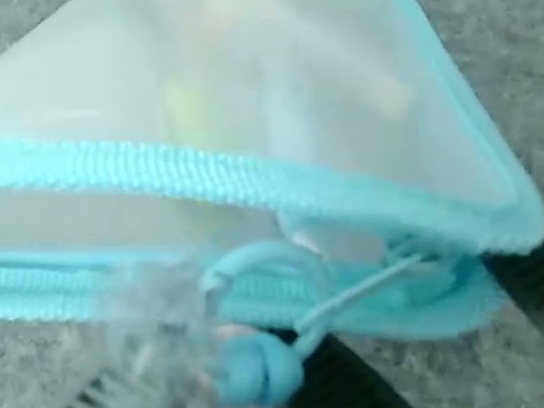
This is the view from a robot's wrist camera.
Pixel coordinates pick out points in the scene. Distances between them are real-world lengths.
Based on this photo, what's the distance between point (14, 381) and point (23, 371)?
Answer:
0.5 cm
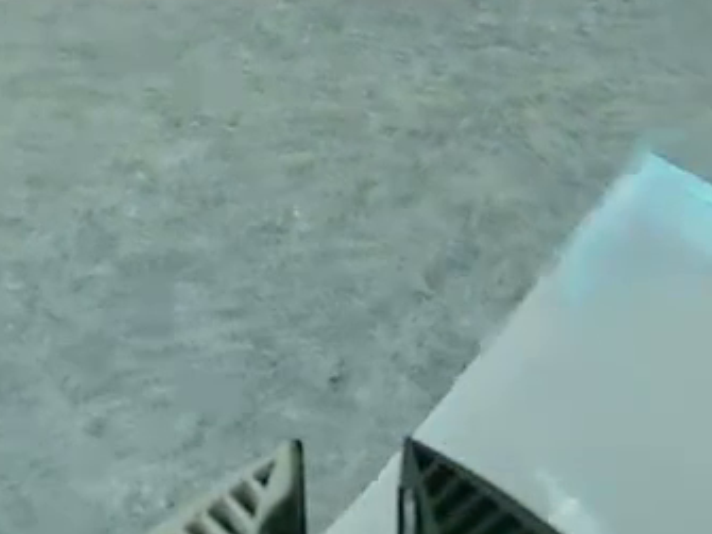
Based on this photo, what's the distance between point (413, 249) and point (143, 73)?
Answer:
12.8 cm
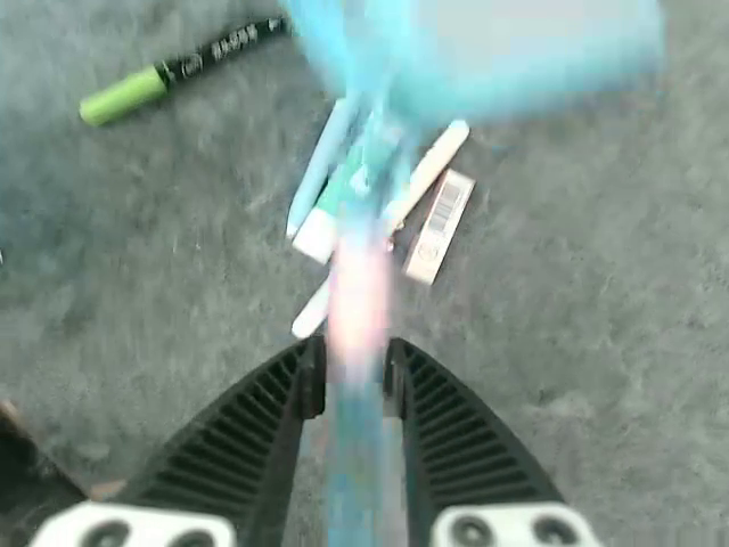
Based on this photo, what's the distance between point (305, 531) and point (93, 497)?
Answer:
10.8 cm
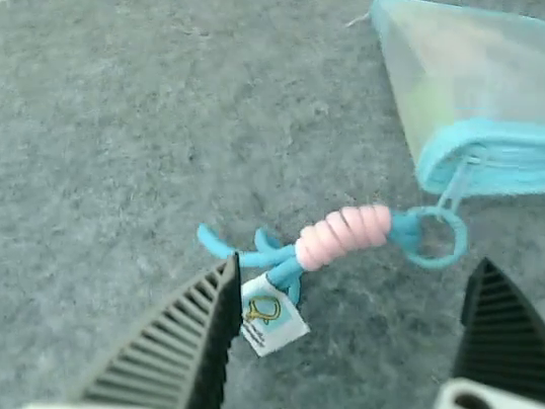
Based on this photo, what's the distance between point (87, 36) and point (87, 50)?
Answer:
1.4 cm
